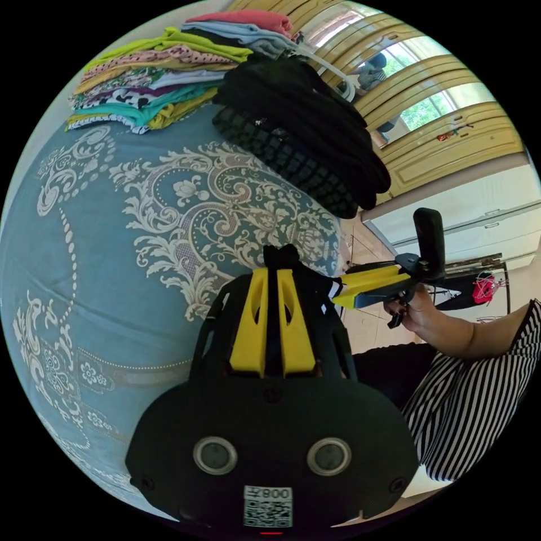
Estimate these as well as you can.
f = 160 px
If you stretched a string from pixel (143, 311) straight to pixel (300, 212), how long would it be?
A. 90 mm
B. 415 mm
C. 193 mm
B
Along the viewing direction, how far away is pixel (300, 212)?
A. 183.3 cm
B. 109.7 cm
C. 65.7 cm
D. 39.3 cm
D
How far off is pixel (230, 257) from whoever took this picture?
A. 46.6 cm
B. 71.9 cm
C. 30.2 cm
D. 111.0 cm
C
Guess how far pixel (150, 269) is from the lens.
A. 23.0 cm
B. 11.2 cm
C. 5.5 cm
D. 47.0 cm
A
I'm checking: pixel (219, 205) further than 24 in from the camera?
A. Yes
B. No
B
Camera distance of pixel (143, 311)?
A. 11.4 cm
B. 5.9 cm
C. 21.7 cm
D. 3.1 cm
C
